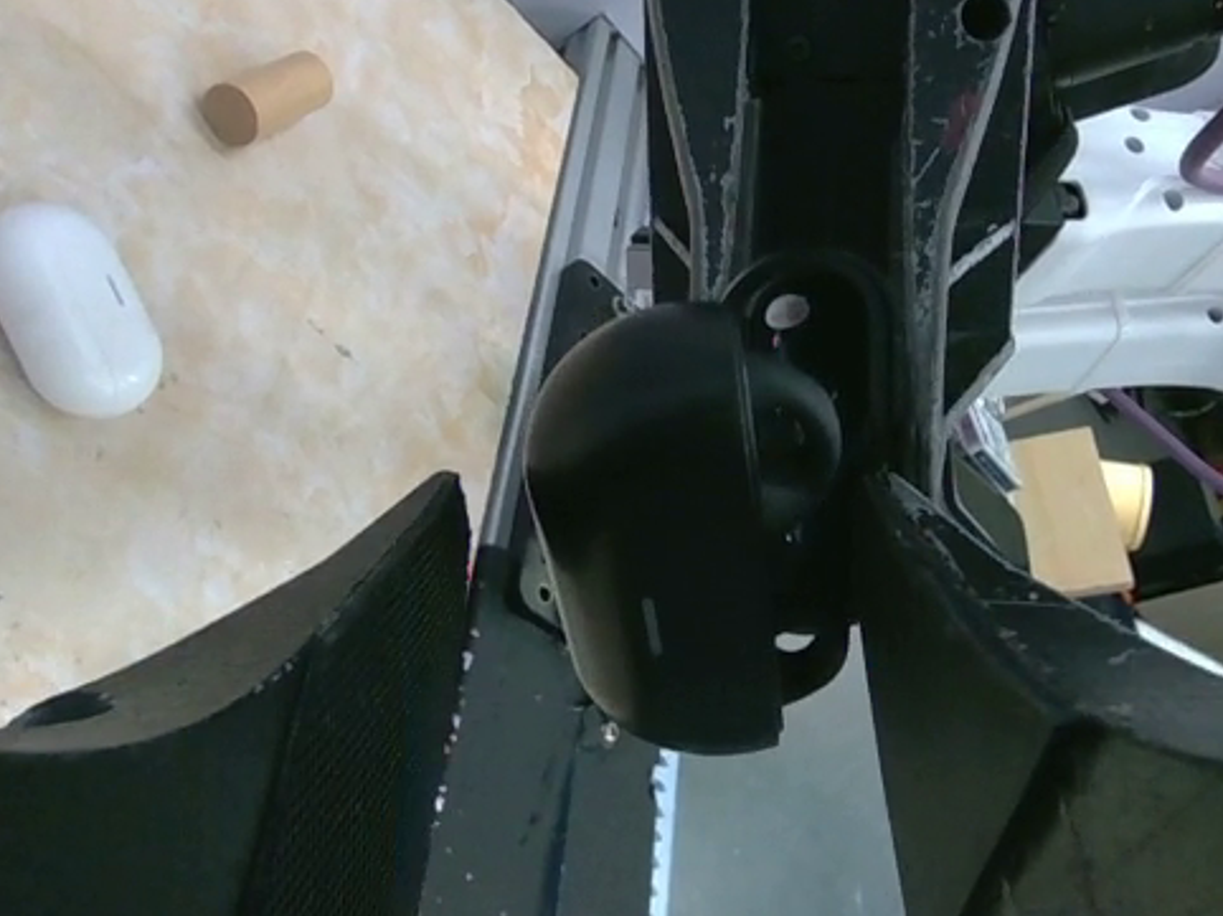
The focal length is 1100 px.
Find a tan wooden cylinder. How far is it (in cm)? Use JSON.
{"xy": [275, 92], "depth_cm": 41.3}
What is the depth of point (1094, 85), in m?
0.295
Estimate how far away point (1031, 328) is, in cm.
42.5
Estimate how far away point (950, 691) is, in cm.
10.3
